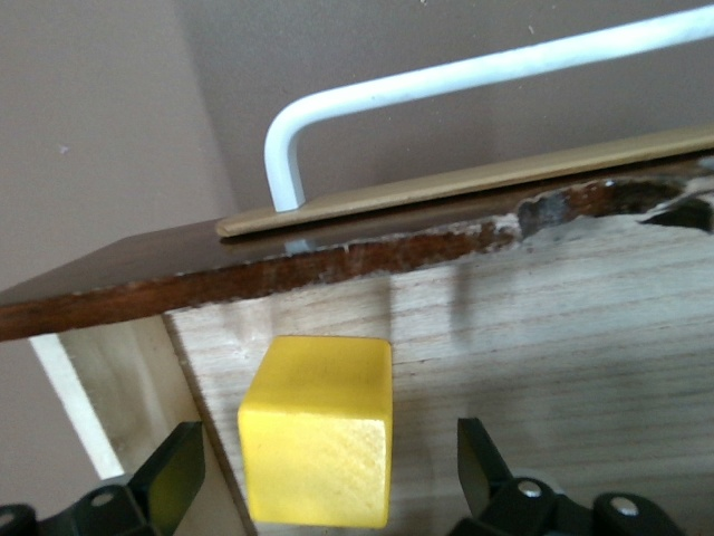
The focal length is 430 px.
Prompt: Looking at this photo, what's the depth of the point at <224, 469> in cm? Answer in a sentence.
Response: In camera coordinates, the point at <224, 469> has a depth of 20.7 cm.

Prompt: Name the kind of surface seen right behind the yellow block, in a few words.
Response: Pale, grained wood

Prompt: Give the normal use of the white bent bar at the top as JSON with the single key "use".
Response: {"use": "a handle for pulling something open or shut"}

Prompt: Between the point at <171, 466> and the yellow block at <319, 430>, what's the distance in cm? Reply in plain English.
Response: Straight-line distance, the point at <171, 466> to the yellow block at <319, 430>: 4.4 cm.

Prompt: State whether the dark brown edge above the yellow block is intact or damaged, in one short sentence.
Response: The dark brown edge is chipped and worn.

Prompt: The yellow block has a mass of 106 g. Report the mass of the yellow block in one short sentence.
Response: The yellow block has a mass of 106 g.

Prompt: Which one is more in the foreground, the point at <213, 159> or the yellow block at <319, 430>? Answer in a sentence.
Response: Weighing the point at <213, 159> against the yellow block at <319, 430> for camera distance, the nearer is the yellow block at <319, 430>.

